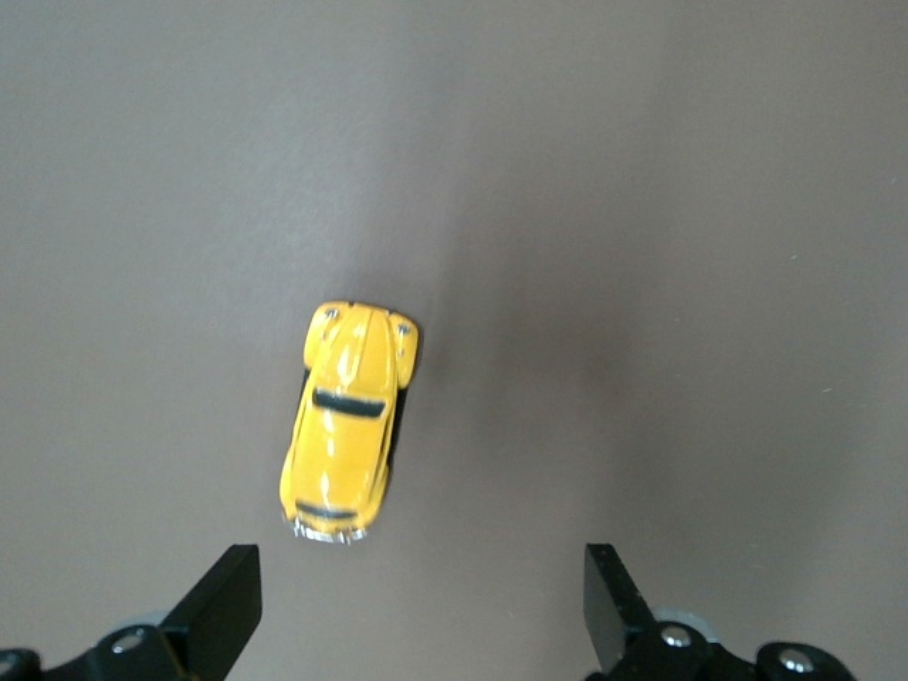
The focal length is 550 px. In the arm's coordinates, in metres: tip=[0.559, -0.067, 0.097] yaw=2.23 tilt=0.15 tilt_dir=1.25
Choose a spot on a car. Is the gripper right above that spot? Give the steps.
Car: at (346, 420)
Going straight down, the gripper lands at: (419, 429)
Offset right in the picture ≈ -0.030 m
Offset up in the picture ≈ 0.017 m
Picture right, in the arm's axes = (cos(yaw), sin(yaw)) = (cos(2.23), sin(2.23)) = (-0.612, 0.790)
Picture up, in the arm's axes = (-sin(yaw), cos(yaw)) = (-0.790, -0.612)
Move = offset right × picture right + offset up × picture up = -0.030 × (-0.612, 0.790) + 0.017 × (-0.790, -0.612) = (0.005, -0.034) m
Goal = tip + move = (0.559, -0.067) + (0.005, -0.034) = (0.564, -0.101) m
Distance to move = √(0.005² + (-0.034)²) = 0.034 m
Lined up (within 0.02 m)? 0.034 ≥ 0.02, so no
